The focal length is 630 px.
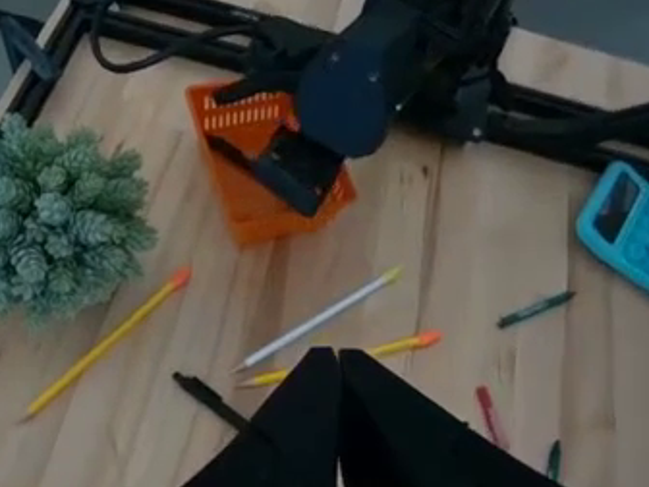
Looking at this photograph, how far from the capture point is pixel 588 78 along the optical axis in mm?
751

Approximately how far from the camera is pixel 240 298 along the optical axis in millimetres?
533

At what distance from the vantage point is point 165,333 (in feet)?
1.65

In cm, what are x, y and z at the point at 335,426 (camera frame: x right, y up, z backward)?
(0.1, -2.2, -7.6)

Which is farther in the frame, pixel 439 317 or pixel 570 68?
pixel 570 68

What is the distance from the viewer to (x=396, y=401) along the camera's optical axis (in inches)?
3.26

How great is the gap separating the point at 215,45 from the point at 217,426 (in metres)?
0.39

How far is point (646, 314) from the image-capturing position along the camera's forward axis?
60.8 cm

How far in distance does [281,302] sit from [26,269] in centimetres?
21.7

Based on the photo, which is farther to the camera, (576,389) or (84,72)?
(84,72)

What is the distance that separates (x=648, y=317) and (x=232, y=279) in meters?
0.39

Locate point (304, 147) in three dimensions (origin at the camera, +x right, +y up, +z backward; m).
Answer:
(-0.015, 0.067, -0.445)

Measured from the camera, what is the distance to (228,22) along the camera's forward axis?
2.217 feet

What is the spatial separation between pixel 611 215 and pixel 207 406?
43.1 centimetres

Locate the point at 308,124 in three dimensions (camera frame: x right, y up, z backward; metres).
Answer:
(-0.011, 0.072, -0.384)

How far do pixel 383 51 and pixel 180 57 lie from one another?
0.37 meters

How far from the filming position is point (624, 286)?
2.031ft

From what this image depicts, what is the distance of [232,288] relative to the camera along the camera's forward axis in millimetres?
536

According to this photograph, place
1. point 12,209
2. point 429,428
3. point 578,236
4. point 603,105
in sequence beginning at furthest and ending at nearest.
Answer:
1. point 603,105
2. point 578,236
3. point 12,209
4. point 429,428

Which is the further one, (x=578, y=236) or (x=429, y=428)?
(x=578, y=236)

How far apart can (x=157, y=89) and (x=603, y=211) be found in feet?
1.51

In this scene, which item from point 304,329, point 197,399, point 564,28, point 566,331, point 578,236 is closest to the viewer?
point 197,399

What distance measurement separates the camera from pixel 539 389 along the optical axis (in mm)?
546
